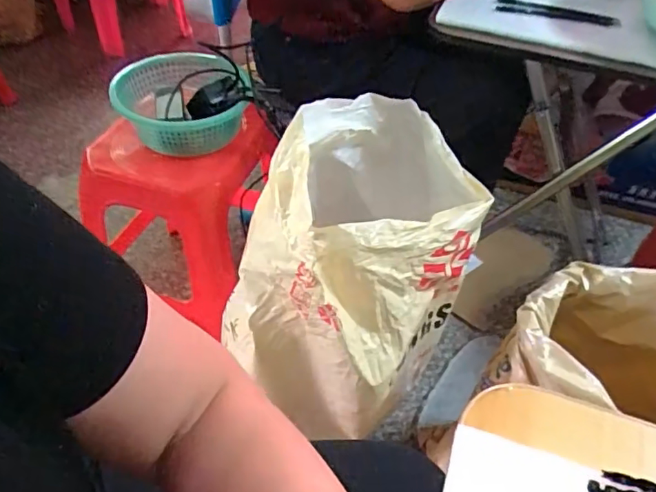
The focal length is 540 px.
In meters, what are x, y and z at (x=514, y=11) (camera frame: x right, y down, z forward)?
(0.297, -0.373, 0.856)

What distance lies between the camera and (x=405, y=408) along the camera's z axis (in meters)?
1.131

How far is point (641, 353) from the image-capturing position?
2.586 ft

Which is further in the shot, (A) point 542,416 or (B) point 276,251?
(B) point 276,251

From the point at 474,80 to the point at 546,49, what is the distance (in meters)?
0.120

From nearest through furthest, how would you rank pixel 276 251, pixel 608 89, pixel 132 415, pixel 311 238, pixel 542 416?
pixel 132 415
pixel 542 416
pixel 311 238
pixel 276 251
pixel 608 89

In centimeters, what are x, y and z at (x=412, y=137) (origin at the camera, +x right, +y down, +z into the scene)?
(13.4, -17.3, 85.7)

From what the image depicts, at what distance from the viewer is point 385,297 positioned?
66.8cm

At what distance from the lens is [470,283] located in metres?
1.734

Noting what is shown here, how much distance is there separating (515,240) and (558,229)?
12.6cm

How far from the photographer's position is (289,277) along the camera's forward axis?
0.609 metres

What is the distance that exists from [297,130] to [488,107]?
17.76 inches

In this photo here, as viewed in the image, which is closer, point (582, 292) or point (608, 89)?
point (582, 292)

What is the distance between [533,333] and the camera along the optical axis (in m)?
0.662

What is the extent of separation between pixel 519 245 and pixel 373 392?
3.479ft

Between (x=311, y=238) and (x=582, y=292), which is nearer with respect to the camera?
(x=311, y=238)

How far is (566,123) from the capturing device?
1512mm

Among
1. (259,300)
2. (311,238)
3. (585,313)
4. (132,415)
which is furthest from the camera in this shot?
(585,313)

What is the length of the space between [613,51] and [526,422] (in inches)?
29.60

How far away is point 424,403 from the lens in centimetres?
112.7

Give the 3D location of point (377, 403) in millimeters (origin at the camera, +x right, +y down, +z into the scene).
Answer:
(68, 216, 738)

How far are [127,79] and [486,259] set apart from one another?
1145 mm

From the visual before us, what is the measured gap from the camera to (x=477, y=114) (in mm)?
1000
